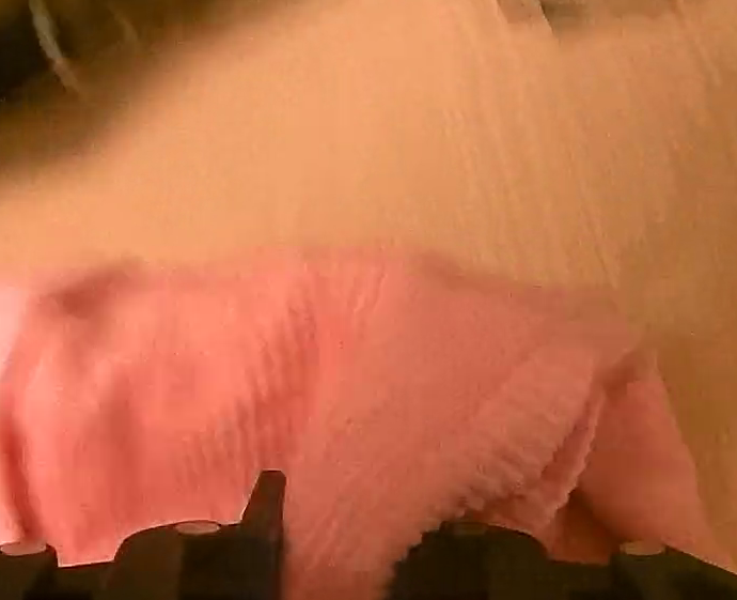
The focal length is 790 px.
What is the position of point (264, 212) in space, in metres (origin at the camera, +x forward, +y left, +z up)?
(0.322, 0.042, 0.035)

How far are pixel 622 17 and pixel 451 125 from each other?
4.09 inches

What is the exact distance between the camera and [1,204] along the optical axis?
39.6cm

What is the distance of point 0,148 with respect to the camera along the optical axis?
17.61 inches

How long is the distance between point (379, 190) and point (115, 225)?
0.405 feet

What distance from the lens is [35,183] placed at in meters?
0.401

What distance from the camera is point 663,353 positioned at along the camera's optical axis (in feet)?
0.744

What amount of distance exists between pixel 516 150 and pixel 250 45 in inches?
7.56

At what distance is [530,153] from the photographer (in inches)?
11.86

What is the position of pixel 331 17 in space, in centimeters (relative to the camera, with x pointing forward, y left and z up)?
(42.0, 1.9, 15.4)

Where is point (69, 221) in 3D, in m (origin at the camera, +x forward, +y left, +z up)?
(0.362, 0.142, 0.038)

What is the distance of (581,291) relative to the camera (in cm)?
25.0

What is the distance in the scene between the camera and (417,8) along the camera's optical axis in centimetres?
40.1

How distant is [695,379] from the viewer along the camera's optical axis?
0.218 metres

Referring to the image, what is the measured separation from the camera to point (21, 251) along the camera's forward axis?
0.358 meters

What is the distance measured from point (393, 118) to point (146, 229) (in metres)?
0.117

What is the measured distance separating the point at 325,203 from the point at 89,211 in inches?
4.90
